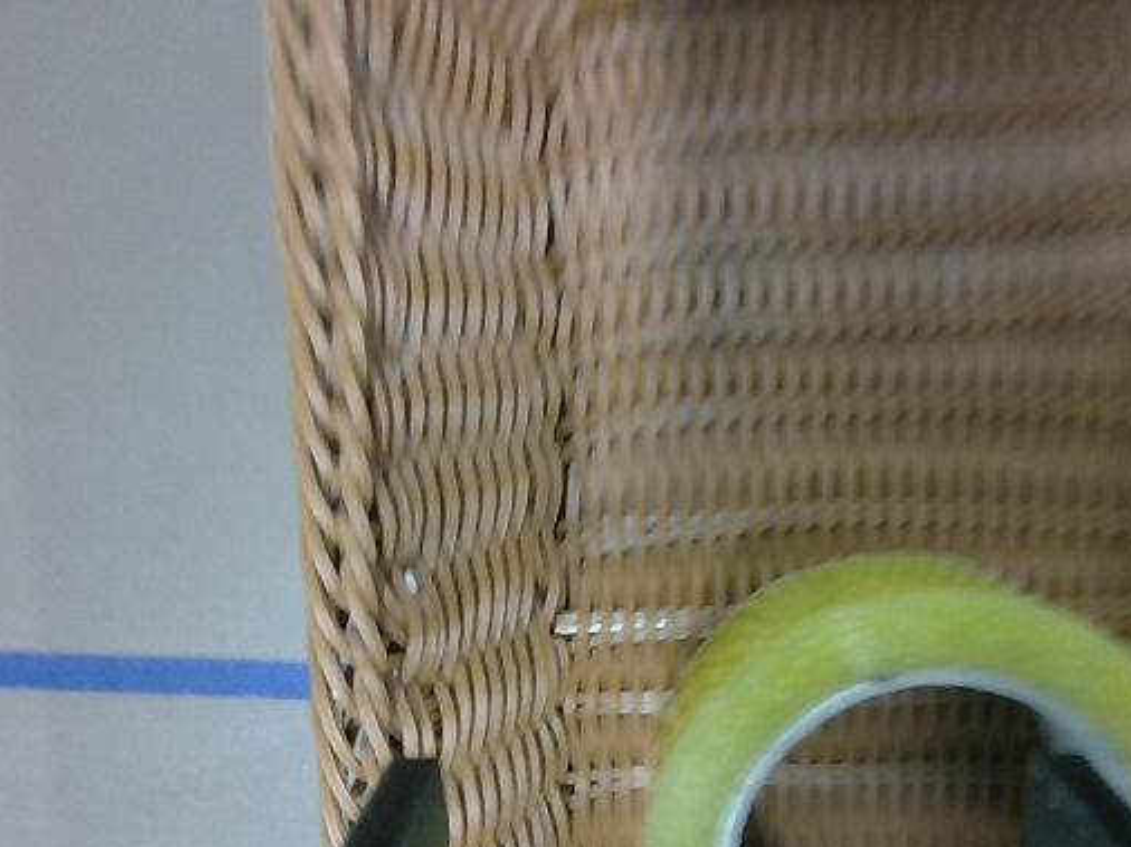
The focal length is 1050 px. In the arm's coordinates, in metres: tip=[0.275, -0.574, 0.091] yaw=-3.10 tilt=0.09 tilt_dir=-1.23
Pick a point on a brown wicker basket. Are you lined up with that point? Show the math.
Brown wicker basket: pixel (689, 302)
Spot straight below the gripper: (730, 713)
Gap right in the picture ≈ -0.008 m
Gap up in the picture ≈ 0.081 m
Picture right, in the arm's axes = (cos(yaw), sin(yaw)) = (cos(-3.10), sin(-3.10)) = (-0.999, -0.042)
Picture up, in the arm's axes = (-sin(yaw), cos(yaw)) = (0.042, -0.999)
Move = gap right × picture right + gap up × picture up = -0.008 × (-0.999, -0.042) + 0.081 × (0.042, -0.999) = (0.011, -0.081) m
Goal = tip + move = (0.275, -0.574) + (0.011, -0.081) = (0.286, -0.655) m
Distance to move = √(0.011² + (-0.081)²) = 0.082 m
Lined up (within 0.02 m)? 0.082 ≥ 0.02, so no
